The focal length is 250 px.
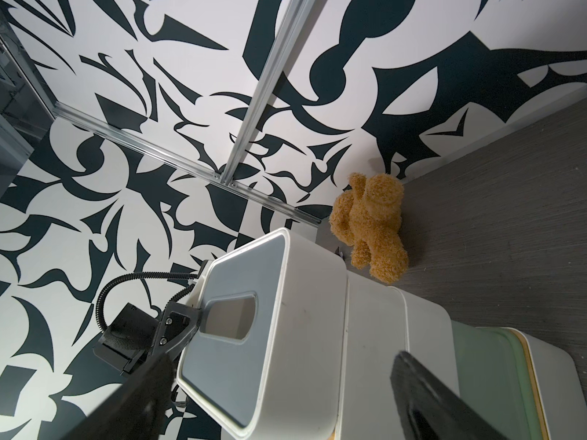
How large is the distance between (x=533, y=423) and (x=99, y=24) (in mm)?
828

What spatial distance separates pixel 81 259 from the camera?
677 mm

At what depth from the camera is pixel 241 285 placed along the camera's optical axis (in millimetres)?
226

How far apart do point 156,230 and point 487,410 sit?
838 mm

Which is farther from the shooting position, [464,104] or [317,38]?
[464,104]

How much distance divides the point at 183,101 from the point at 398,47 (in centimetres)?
48.4

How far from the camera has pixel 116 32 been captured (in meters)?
0.477

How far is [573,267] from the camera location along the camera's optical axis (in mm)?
318

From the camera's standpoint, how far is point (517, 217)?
39.2cm

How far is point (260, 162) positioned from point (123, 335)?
565 mm

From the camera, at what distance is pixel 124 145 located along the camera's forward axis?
0.797 m

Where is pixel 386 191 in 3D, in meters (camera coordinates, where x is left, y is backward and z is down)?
(-0.173, -0.466, -0.050)

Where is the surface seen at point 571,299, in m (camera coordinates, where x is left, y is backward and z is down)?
(-0.336, -0.310, 0.089)

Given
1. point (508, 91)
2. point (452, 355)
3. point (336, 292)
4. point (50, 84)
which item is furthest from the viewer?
point (50, 84)

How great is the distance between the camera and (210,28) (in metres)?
0.433

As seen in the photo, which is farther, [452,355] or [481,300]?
[481,300]

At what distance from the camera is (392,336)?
7.75 inches

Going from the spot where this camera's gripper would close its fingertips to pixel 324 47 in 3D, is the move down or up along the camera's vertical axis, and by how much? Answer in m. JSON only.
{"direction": "up", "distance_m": 0.326}

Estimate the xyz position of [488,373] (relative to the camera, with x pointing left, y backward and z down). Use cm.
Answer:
(-18.0, -23.4, 13.3)

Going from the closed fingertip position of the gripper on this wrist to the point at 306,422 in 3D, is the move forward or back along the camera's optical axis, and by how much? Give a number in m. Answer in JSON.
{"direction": "forward", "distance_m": 0.051}

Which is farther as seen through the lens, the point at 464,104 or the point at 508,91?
the point at 464,104

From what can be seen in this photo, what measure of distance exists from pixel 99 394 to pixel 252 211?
66.0 centimetres

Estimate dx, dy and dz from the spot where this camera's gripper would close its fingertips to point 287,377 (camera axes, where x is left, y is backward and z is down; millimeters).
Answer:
(1, -52, 36)

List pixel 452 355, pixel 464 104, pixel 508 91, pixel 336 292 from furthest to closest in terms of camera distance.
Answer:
pixel 464 104, pixel 508 91, pixel 452 355, pixel 336 292

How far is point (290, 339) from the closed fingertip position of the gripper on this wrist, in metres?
0.062

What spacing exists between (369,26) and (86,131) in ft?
2.824

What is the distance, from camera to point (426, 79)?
438mm
